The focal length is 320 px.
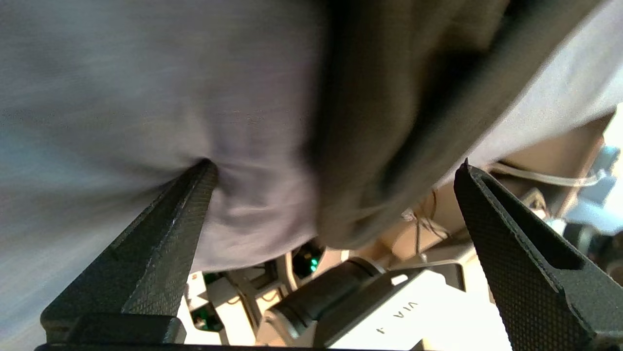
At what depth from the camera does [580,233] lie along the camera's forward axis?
1.367 ft

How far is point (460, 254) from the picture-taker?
1.262 feet
